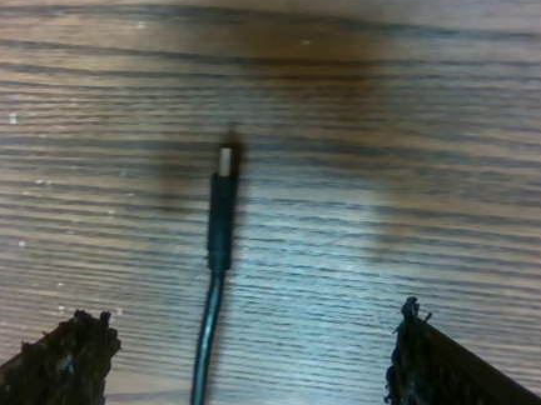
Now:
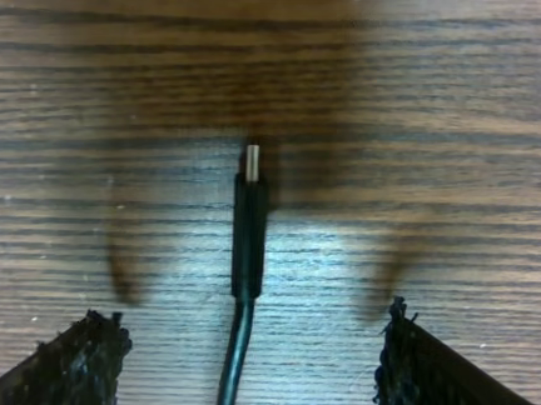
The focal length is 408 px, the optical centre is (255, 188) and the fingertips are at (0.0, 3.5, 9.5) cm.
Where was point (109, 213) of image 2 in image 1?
[122, 199]
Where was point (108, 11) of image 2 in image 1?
[127, 48]
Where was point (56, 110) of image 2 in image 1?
[88, 117]
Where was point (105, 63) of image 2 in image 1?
[124, 84]
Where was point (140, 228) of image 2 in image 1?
[145, 212]
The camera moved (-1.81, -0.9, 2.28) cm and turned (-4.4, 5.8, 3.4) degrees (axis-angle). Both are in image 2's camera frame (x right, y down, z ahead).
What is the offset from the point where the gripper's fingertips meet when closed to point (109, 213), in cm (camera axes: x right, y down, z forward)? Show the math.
Same point in image 1: (122, 199)
Lens distortion: small
Without the rotation = (122, 199) rotated by (4.4, -5.8, -3.4) degrees = (75, 177)
Parallax in y = 177 - 213 = -36 px
Pixels from centre = 177 - 188 = -11 px
Depth = (focal length * move down - pixels from centre * move ahead) / parallax = (408 * (-0.9) - (-11) * 2.28) / (-36) = (-367.2 - (-25.08)) / (-36) = -342.12 / (-36) = 9.5 cm
Right of the camera = (x - centre x) * depth / focal length = (109 - 255) * 9.5 / 408 = -3.4 cm
Down from the camera = (y - centre y) * depth / focal length = (213 - 188) * 9.5 / 408 = 0.6 cm
From the fingertips = (right, down, depth) - fingertips = (-3.4, 0.6, 9.5) - (0.0, 3.5, 9.5) = (-3.4, -2.9, 0.0) cm
Between the fingers? no
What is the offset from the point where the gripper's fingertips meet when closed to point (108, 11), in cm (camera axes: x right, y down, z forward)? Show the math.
Same point in image 1: (127, 48)
Lens distortion: small
Without the rotation = (127, 48) rotated by (4.4, -5.8, -3.4) degrees = (65, 15)
Parallax in x = 65 - 108 = -43 px
Pixels from centre = 65 - 255 = -190 px
Depth = (focal length * move right - pixels from centre * move ahead) / parallax = (408 * (-1.81) - (-190) * 2.28) / (-43) = (-738.48 - (-433.2)) / (-43) = -305.28 / (-43) = 7.1 cm
Right of the camera = (x - centre x) * depth / focal length = (108 - 255) * 7.1 / 408 = -2.6 cm
Down from the camera = (y - centre y) * depth / focal length = (11 - 188) * 7.1 / 408 = -3.1 cm
From the fingertips = (right, down, depth) - fingertips = (-2.6, -3.1, 7.1) - (0.0, 3.5, 9.5) = (-2.6, -6.6, -2.4) cm
Between the fingers? no
